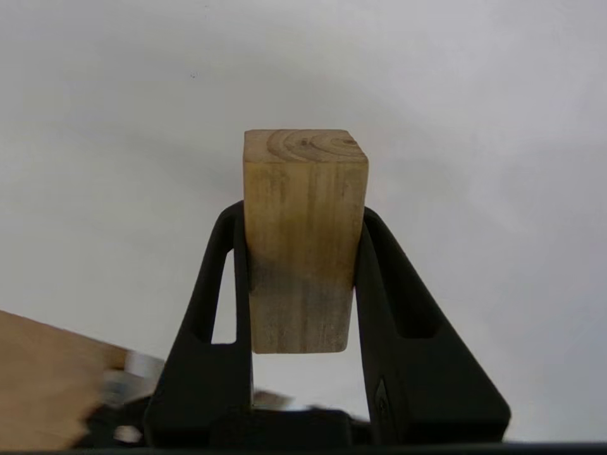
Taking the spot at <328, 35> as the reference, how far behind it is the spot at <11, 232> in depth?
4.6 centimeters
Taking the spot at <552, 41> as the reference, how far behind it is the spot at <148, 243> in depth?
4.7 centimeters
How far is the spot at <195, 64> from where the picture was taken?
22.3 centimeters
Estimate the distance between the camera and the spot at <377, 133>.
24.6 centimeters
